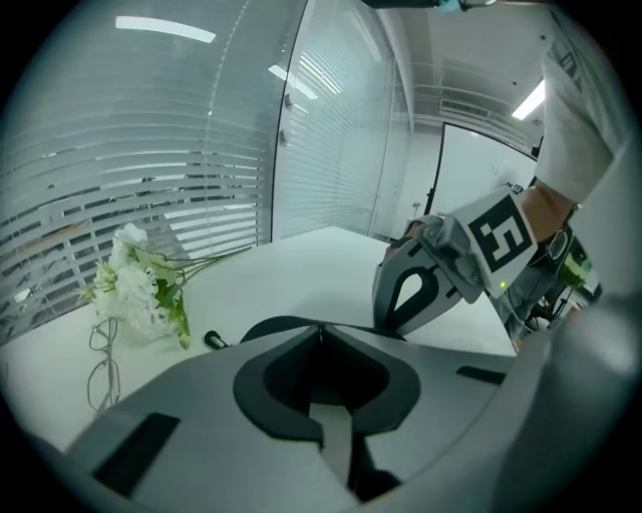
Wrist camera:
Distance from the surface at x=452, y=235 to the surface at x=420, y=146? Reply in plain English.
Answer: Roughly 358.3 centimeters.
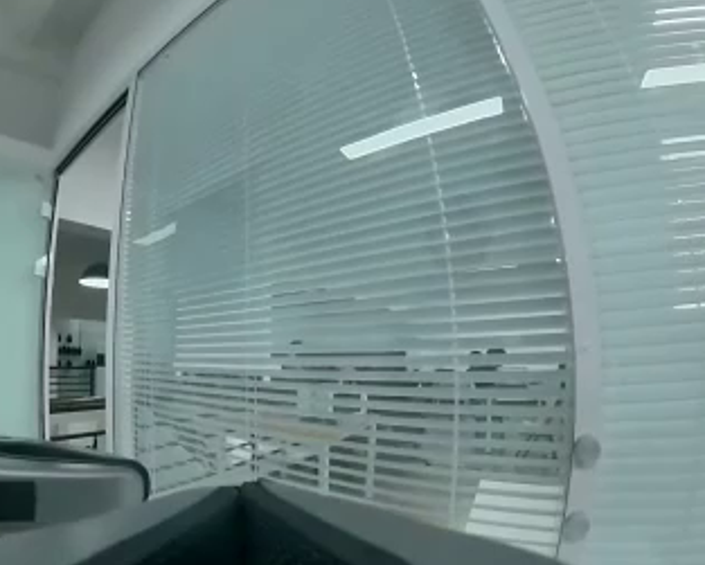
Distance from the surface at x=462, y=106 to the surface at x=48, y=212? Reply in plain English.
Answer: Roughly 193.0 centimeters.
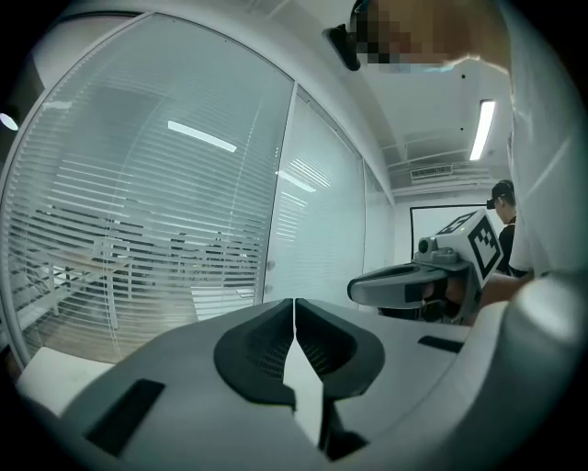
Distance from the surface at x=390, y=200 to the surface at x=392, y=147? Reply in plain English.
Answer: Roughly 105.2 centimeters.
